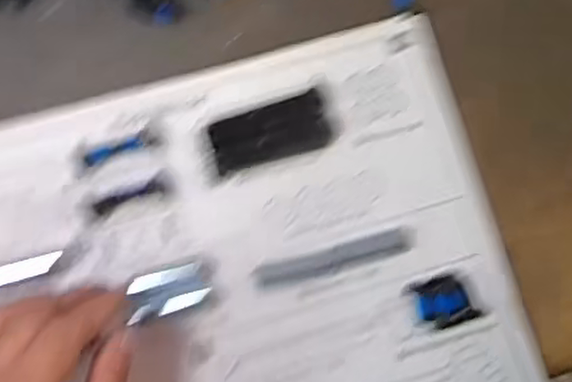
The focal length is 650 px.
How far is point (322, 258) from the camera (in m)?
0.413
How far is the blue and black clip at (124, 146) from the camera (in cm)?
41.2
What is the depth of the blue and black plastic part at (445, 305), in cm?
40.7
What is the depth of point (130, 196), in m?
0.407
